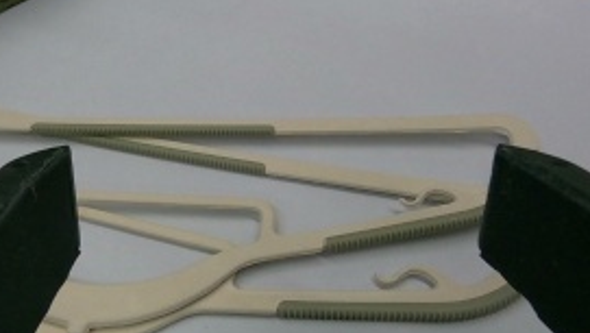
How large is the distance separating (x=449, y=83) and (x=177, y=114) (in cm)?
17.0

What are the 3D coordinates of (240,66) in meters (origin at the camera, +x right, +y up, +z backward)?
(-0.038, 0.069, -0.323)

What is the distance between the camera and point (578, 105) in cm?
28.8

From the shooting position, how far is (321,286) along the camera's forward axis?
0.686 feet

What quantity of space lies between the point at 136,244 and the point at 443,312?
137 mm

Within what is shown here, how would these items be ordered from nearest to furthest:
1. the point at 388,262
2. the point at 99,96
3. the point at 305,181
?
the point at 388,262, the point at 305,181, the point at 99,96

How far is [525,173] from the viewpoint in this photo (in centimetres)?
9.2

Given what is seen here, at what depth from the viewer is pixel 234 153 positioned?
0.260 metres

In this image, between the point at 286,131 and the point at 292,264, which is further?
the point at 286,131

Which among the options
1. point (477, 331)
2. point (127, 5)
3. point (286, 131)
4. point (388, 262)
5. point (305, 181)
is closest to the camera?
point (477, 331)

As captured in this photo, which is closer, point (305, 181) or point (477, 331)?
point (477, 331)

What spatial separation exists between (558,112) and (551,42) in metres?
0.076

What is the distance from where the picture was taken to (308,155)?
0.864 feet

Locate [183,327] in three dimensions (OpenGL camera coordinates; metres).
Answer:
(-0.046, -0.066, -0.195)

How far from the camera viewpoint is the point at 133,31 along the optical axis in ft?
1.175

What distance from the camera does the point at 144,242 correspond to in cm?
22.3

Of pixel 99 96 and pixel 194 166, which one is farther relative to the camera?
pixel 99 96

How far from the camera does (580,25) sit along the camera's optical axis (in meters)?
0.347

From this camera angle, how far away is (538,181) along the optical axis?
0.089 meters

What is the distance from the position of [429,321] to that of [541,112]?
0.153 metres

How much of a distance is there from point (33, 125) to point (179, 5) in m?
0.170

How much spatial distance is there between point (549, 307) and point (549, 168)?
2.4 cm

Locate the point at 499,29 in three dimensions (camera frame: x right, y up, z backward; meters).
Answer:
(0.143, 0.097, -0.347)
